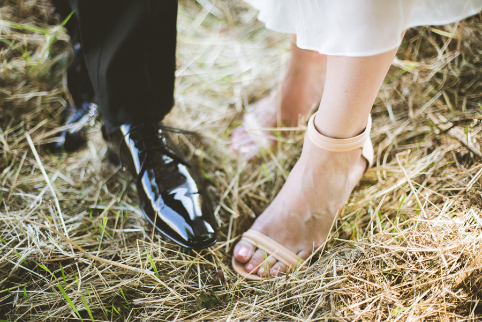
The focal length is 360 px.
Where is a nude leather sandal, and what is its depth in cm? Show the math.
Pixel: (275, 245)
Edges: (246, 279), (368, 116)
Size in pixels = sqrt((368 - 246)**2 + (279 - 116)**2) = 204 px
Actual size ~ 23.8 cm
Distance from the camera = focal length * actual size / size in pixels = 360 * 23.8 / 204 = 42.0 cm
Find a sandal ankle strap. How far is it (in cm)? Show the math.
Pixel: (338, 141)
Edges: (308, 137), (369, 138)
Size in pixels = sqrt((369 - 308)**2 + (138 - 137)**2) = 61 px
Actual size ~ 6.6 cm
Distance from the camera = focal length * actual size / size in pixels = 360 * 6.6 / 61 = 39.0 cm
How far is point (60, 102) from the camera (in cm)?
60.2
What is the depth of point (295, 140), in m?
0.533
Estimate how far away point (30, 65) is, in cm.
58.3
